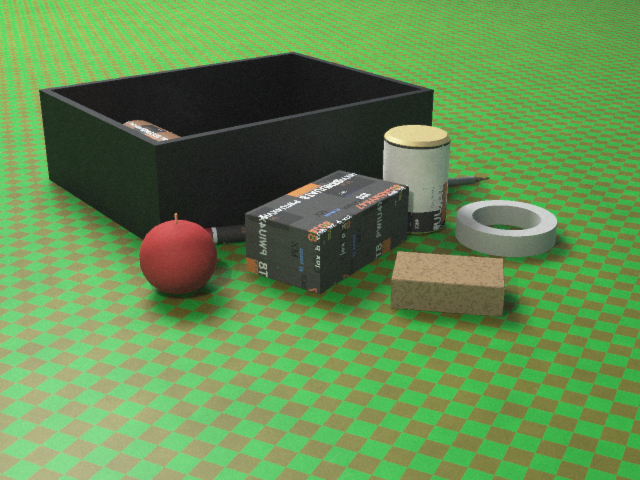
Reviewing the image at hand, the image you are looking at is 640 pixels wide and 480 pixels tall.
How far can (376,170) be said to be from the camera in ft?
3.811

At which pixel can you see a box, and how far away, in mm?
[326, 230], 890 mm

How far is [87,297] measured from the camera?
35.34 inches

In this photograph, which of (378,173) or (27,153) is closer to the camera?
(378,173)

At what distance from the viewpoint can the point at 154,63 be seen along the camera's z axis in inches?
73.84

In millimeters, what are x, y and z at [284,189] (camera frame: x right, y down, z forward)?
(-41, -59, 1078)

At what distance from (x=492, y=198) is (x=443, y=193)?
0.143 m

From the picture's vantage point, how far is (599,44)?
2087 millimetres

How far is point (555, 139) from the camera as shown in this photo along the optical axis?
1398 mm

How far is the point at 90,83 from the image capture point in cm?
120.1

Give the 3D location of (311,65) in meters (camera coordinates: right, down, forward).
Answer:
(-0.012, -0.255, 1.353)

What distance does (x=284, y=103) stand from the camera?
4.608 ft

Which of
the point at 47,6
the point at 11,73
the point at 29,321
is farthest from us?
the point at 47,6

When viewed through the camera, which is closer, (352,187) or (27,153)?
(352,187)

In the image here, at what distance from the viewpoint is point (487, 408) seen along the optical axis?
72.3 centimetres

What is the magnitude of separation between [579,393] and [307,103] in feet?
2.471

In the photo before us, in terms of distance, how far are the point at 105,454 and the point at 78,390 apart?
0.094 m

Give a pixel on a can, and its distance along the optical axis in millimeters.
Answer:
(420, 172), 1014 millimeters

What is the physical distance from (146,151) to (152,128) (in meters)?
0.165
